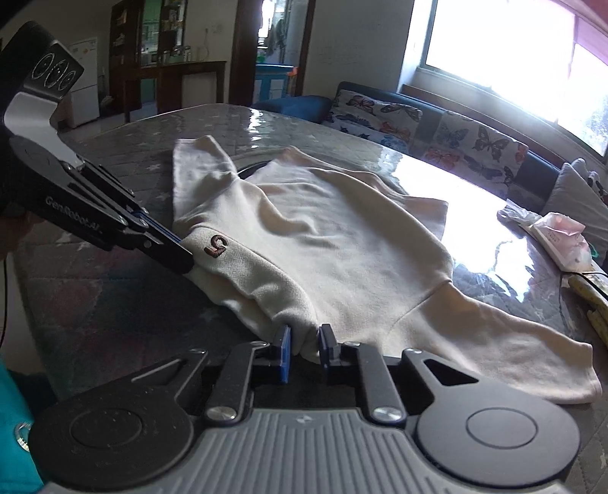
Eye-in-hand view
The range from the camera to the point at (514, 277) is 29 cm.
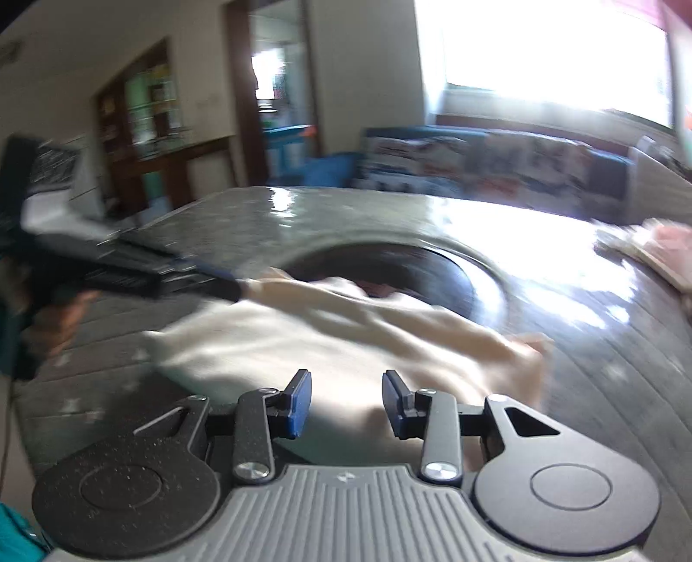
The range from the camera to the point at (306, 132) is 337 cm.
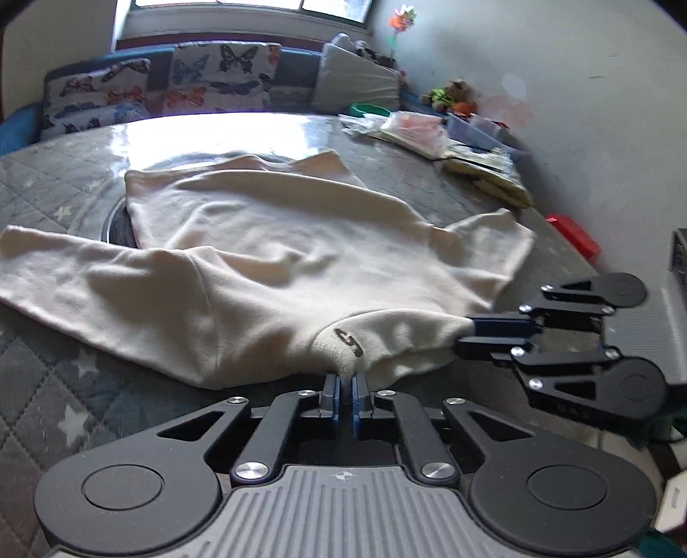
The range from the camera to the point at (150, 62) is 106 cm.
